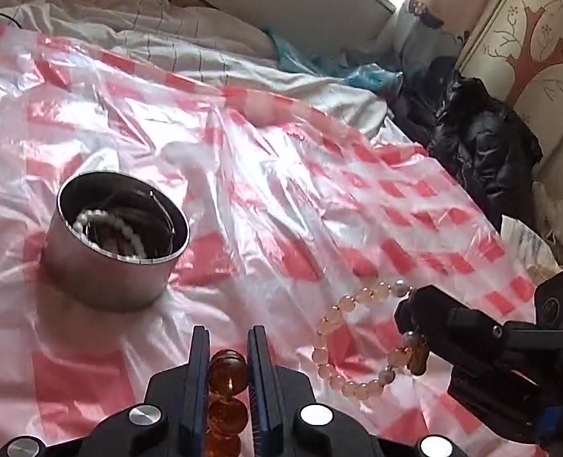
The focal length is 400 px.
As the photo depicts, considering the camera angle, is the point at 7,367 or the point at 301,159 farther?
the point at 301,159

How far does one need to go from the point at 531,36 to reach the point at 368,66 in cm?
98.2

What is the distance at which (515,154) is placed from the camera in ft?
3.291

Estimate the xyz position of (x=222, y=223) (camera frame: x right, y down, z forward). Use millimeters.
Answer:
(-54, -5, 362)

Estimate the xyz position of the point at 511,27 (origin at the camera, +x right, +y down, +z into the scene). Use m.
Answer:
(1.151, -0.958, 1.499)

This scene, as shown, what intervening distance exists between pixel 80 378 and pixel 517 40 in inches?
80.58

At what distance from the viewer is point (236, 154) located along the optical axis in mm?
533

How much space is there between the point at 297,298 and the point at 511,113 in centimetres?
124.3

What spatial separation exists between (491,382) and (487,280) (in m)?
0.544

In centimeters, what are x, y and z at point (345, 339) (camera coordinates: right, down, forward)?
(6.0, 9.9, 34.6)

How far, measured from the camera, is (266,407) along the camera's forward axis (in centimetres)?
8.0

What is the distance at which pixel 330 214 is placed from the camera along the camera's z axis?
53.6 centimetres

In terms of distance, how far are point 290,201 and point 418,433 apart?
0.303m

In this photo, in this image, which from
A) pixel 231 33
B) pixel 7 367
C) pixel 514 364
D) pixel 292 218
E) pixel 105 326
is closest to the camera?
pixel 514 364

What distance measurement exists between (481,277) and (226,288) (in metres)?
0.550

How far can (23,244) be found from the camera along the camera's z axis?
0.765 ft

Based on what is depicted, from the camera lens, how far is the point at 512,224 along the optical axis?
0.889 m

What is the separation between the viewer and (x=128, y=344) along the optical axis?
8.97 inches

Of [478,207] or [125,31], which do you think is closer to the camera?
[125,31]

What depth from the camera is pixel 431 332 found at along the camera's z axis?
152mm

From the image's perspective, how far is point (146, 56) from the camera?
2.161 ft

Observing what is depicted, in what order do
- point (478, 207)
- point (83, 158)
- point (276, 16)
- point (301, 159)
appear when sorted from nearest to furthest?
point (83, 158), point (301, 159), point (478, 207), point (276, 16)

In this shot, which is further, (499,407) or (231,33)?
(231,33)
